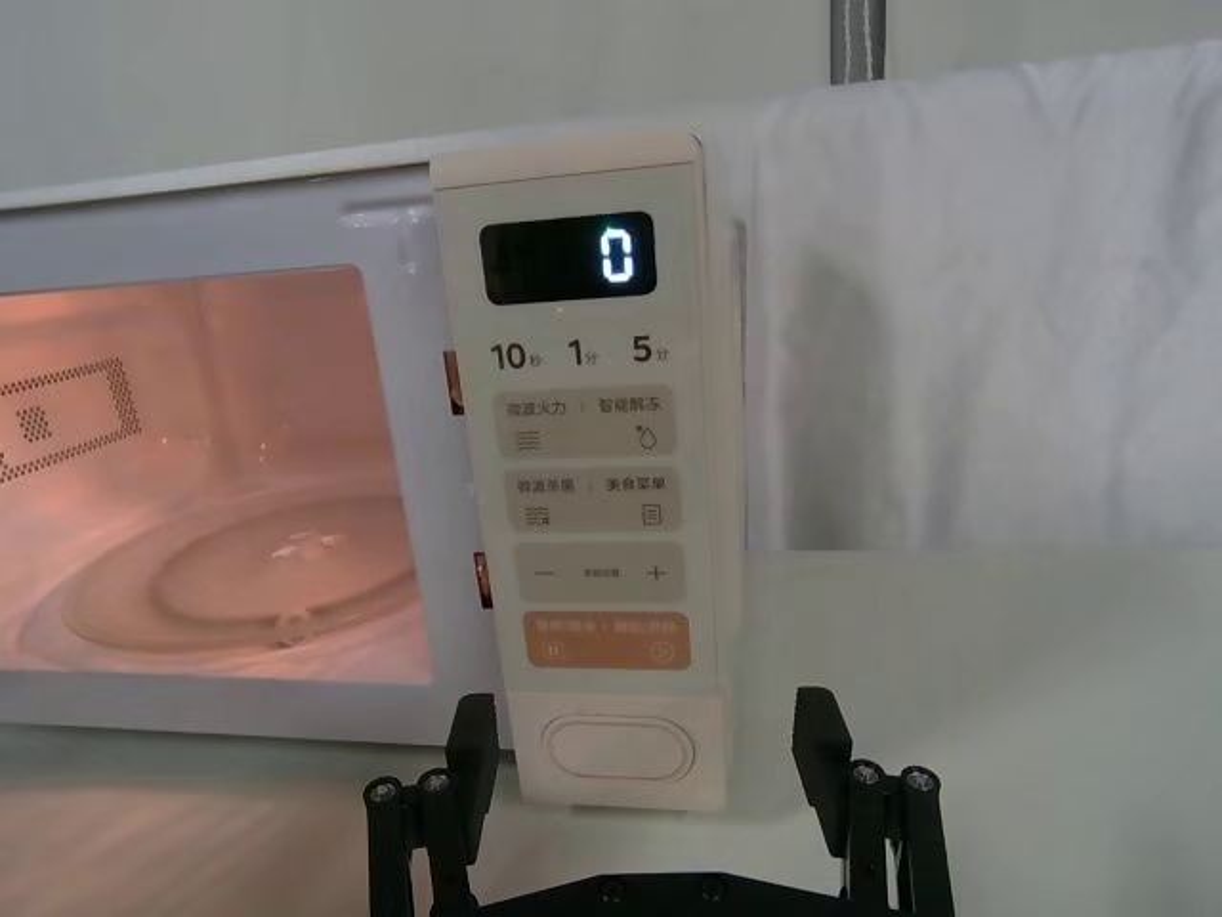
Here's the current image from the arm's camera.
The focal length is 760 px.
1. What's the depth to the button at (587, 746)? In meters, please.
about 0.279 meters
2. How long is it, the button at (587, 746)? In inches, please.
about 2.2 inches
